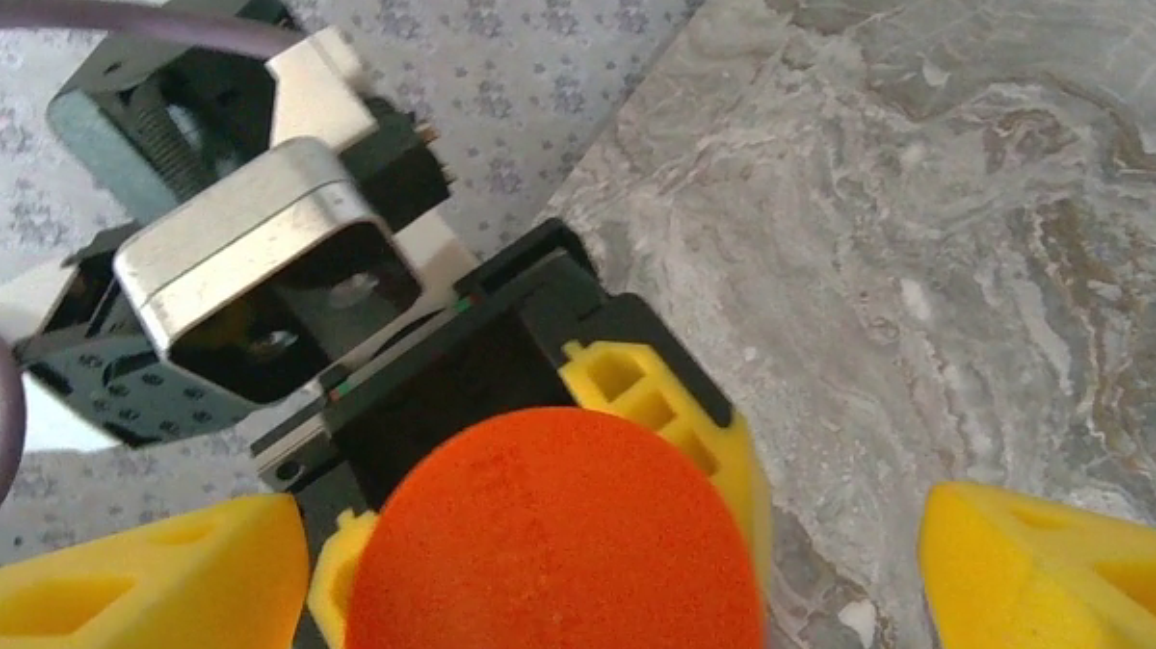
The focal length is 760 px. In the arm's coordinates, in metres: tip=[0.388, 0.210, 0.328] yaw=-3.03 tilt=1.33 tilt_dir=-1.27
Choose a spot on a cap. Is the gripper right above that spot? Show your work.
Cap: pixel (553, 567)
Spot straight below the gripper: (612, 524)
Offset right in the picture ≈ -0.003 m
Offset up in the picture ≈ -0.007 m
Picture right, in the arm's axes = (cos(yaw), sin(yaw)) = (cos(-3.03), sin(-3.03)) = (-0.994, -0.111)
Picture up, in the arm's axes = (-sin(yaw), cos(yaw)) = (0.111, -0.994)
Move = offset right * picture right + offset up * picture up = -0.003 * (-0.994, -0.111) + (-0.007) * (0.111, -0.994) = (0.002, 0.007) m
Goal = tip + move = (0.388, 0.210) + (0.002, 0.007) = (0.390, 0.217) m
Distance to move = sqrt(0.002^2 + 0.007^2) = 0.007 m
Lined up (within 0.02 m)? 0.007 < 0.02, so yes
